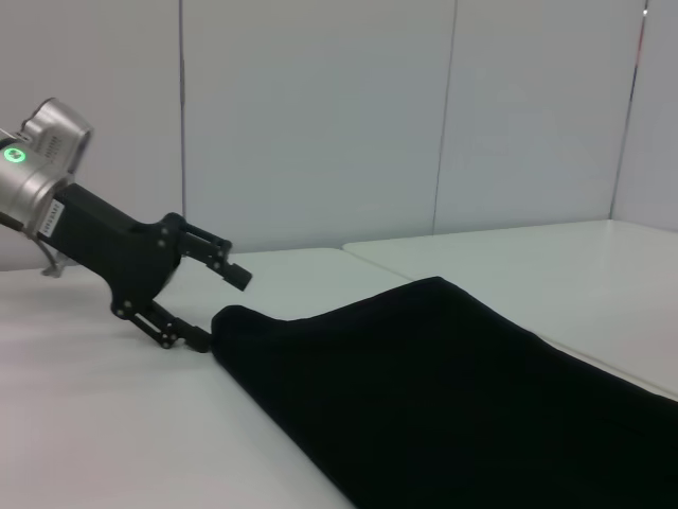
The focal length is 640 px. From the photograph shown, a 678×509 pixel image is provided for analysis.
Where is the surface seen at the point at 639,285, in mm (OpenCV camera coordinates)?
(349, 35, 771)

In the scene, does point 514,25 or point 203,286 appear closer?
point 203,286

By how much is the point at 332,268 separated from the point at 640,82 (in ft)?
2.33

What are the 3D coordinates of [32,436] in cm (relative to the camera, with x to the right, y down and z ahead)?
(-18.6, 10.7, 38.5)

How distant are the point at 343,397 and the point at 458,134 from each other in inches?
24.82

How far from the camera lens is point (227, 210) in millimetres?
817

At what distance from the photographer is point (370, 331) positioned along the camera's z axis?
538 mm

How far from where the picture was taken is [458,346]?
0.54m

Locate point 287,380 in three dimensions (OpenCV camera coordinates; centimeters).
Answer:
(-4.1, 8.7, 45.1)

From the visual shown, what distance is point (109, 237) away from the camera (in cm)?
47.3

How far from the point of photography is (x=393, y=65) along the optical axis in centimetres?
87.8

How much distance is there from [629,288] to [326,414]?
1.614ft

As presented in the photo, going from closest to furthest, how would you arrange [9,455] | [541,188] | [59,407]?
[9,455]
[59,407]
[541,188]

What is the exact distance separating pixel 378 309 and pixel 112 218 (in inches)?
9.34

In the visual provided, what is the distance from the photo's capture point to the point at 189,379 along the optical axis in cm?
46.5

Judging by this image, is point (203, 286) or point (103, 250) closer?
point (103, 250)

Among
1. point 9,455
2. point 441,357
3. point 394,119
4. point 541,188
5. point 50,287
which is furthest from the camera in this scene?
point 541,188

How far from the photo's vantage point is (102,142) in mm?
720

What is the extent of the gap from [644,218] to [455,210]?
15.11 inches

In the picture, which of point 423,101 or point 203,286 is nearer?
point 203,286

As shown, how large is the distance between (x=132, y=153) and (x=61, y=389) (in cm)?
36.8

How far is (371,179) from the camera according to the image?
0.92 m

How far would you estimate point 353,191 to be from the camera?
0.91 meters
